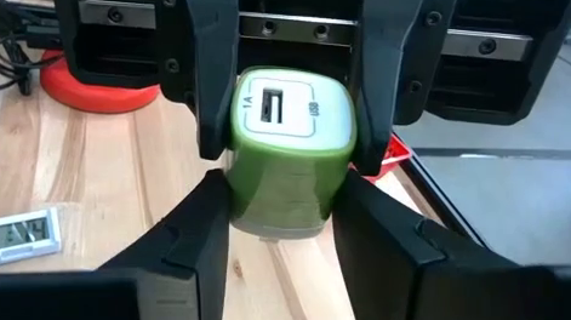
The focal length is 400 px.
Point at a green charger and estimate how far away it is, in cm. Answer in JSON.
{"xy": [292, 104], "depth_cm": 8.8}
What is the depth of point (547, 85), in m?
3.572
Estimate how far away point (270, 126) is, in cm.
8.4
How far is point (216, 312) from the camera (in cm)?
8.2
